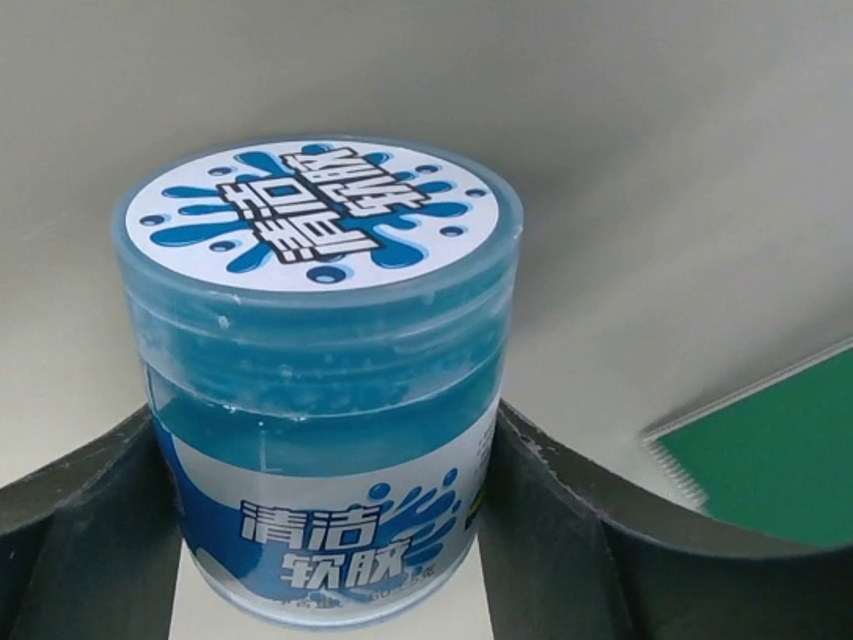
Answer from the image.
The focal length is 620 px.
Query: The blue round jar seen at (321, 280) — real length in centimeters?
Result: 9.3
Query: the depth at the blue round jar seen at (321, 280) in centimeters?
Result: 8.3
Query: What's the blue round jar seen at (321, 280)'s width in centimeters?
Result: 6.0
